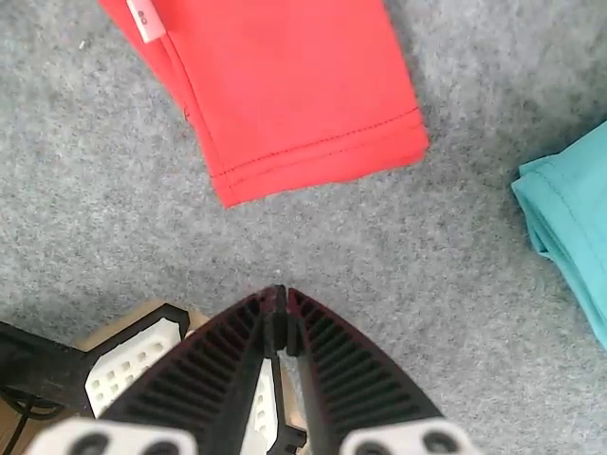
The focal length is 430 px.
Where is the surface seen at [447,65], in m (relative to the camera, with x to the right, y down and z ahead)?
(0.059, -0.071, 0.189)

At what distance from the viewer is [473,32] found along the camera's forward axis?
0.605ft

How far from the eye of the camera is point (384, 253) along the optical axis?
0.22 m

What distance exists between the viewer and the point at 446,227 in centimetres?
21.8

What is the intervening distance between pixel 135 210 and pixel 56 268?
5.6 centimetres

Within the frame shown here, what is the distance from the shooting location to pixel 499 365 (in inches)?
9.95

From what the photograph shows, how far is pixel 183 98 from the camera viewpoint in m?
0.18

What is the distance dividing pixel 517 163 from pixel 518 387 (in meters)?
0.14

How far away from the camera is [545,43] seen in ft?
0.61

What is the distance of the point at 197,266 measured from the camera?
0.22m

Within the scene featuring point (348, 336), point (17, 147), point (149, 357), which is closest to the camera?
point (348, 336)

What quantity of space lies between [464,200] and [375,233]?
0.05m

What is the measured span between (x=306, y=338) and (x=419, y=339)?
0.15m

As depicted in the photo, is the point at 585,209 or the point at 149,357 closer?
the point at 585,209

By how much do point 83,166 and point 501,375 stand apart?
25.5 centimetres

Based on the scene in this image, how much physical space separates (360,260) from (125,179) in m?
0.12

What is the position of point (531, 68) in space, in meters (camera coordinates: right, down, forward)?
(0.097, -0.071, 0.190)

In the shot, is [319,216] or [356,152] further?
[319,216]

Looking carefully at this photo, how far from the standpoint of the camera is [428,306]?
236mm

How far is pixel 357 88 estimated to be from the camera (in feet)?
0.58

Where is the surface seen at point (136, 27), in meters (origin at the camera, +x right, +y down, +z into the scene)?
(-0.071, -0.081, 0.173)

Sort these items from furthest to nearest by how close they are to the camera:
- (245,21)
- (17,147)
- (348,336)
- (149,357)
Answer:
(149,357)
(17,147)
(245,21)
(348,336)

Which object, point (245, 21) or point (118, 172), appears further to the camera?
point (118, 172)
